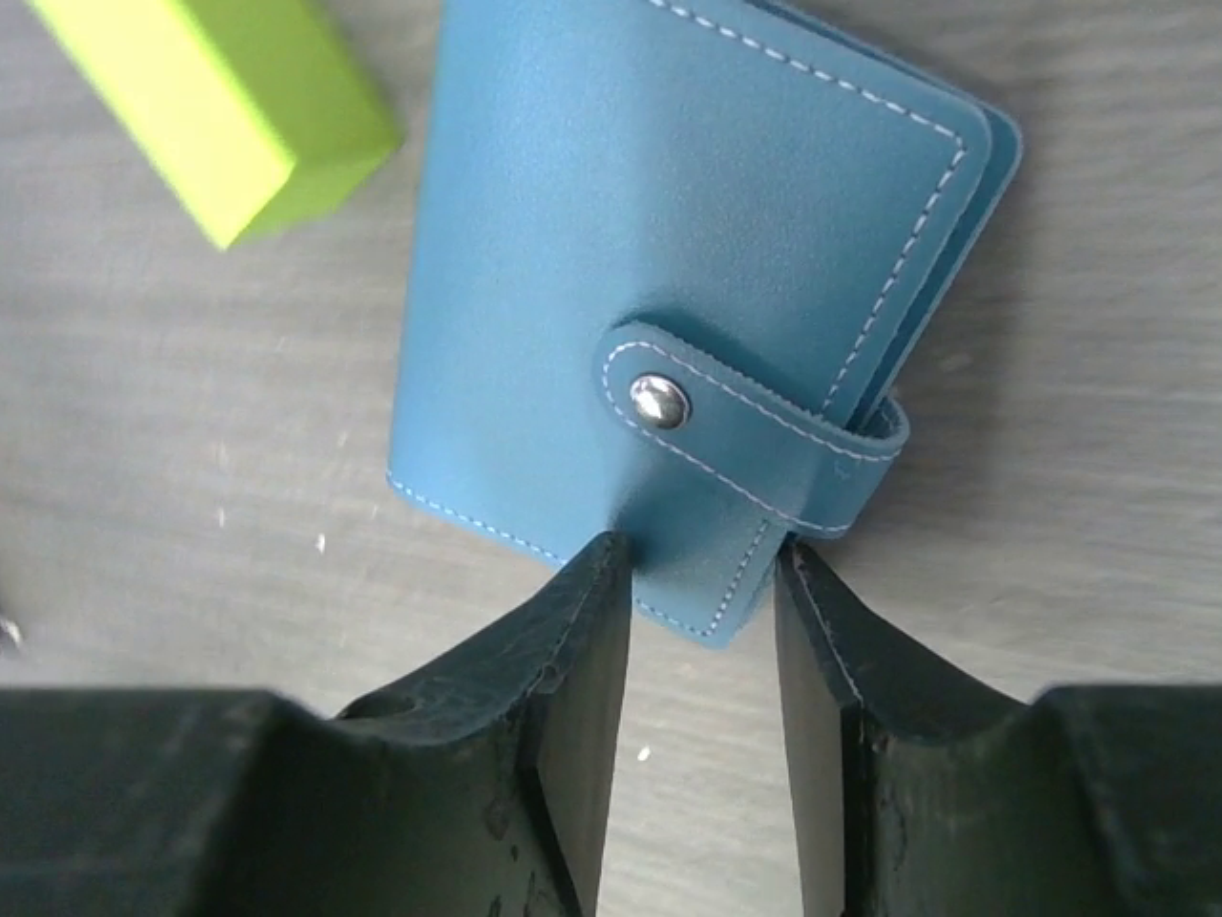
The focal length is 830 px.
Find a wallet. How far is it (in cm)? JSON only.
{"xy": [711, 182], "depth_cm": 10.8}
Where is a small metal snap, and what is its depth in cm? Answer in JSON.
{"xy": [661, 402], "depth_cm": 12.2}
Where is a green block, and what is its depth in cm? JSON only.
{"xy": [239, 90], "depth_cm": 12.2}
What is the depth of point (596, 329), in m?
0.125
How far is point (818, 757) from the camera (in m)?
0.095
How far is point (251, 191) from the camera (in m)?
0.128
